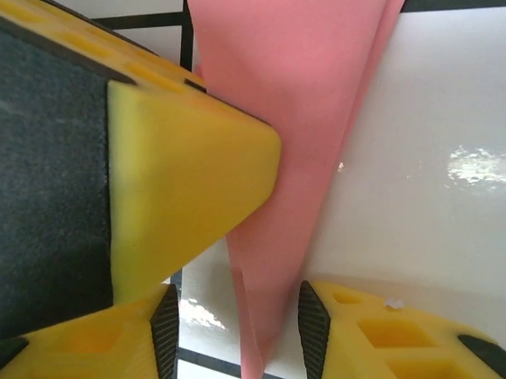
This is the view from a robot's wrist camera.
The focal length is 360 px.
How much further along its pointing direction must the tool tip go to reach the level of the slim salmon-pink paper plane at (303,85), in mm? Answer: 9 mm
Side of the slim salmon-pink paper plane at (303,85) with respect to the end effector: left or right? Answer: right
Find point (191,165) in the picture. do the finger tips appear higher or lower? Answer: lower
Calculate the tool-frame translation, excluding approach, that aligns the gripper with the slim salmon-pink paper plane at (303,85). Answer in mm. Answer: 14 mm right, 54 mm up
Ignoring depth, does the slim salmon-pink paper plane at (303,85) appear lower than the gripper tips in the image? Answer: no
